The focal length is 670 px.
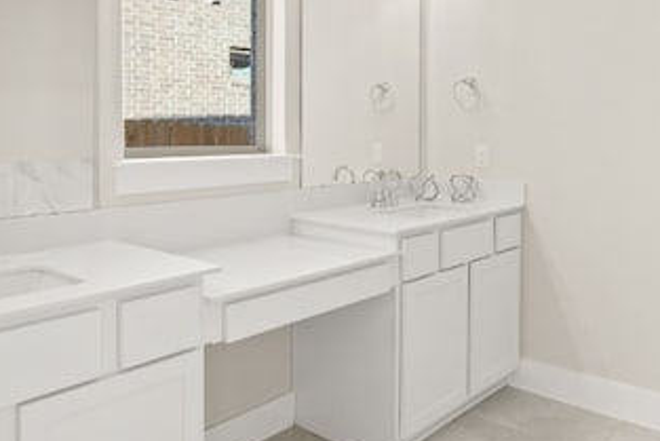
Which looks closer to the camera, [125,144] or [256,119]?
[125,144]

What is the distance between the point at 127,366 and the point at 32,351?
24 centimetres

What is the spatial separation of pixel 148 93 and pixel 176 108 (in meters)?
0.13

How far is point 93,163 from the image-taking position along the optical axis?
2129mm

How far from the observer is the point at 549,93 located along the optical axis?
299 cm

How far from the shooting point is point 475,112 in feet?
10.7

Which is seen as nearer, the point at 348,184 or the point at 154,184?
the point at 154,184

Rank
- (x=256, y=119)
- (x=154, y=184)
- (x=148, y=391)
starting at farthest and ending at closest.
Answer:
(x=256, y=119) > (x=154, y=184) > (x=148, y=391)

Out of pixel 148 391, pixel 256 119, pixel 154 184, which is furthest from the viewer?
pixel 256 119

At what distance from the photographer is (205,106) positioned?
2.58m

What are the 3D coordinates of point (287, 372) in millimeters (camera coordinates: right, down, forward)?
(-168, 604, 2856)

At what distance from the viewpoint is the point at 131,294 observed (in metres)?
1.64

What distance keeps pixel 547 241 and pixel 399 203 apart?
69cm

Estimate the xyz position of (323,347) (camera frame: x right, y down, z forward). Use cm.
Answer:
(-2, 48, 274)

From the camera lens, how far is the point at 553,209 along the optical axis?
3.06m

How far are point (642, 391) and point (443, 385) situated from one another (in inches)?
33.8

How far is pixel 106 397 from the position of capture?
5.32 feet

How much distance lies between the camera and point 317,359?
277 cm

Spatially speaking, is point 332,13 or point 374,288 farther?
point 332,13

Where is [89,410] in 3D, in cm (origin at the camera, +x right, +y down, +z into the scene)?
(-54, 42, 159)

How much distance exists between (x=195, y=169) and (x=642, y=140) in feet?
5.94

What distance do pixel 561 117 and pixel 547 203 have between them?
15.9 inches

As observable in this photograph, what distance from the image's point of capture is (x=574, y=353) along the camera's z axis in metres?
3.07
